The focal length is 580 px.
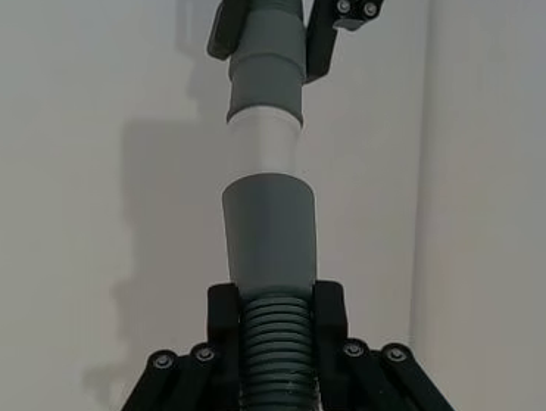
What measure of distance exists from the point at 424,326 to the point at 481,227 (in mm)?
99

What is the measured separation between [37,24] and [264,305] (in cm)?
23.2

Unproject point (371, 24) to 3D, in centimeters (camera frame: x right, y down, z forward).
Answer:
(7.5, -13.8, 45.0)

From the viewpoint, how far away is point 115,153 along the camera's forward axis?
0.321 meters

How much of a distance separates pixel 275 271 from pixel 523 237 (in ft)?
1.071

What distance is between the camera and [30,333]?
0.918ft

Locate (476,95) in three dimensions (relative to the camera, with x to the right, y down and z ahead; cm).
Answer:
(16.8, -9.1, 48.7)

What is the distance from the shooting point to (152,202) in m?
0.328

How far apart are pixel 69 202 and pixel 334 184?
0.590 ft

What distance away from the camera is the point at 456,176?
0.469 metres

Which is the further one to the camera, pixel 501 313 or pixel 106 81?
pixel 501 313

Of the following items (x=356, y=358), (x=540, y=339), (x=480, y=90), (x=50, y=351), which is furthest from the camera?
(x=480, y=90)

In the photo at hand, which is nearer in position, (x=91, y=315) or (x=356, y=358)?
(x=356, y=358)

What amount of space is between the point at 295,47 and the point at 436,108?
0.298 metres

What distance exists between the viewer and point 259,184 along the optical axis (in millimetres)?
177

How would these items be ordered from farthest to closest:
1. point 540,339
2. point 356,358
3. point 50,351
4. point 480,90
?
point 480,90, point 540,339, point 50,351, point 356,358

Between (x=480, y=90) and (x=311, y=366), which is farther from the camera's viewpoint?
(x=480, y=90)

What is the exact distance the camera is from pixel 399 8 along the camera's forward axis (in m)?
0.470

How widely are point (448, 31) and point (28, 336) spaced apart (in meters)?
0.400

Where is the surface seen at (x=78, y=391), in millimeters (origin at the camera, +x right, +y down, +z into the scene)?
(-99, 94, 286)

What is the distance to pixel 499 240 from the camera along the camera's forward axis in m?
0.451

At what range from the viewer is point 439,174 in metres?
0.459

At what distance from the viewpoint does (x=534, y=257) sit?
1.382 ft
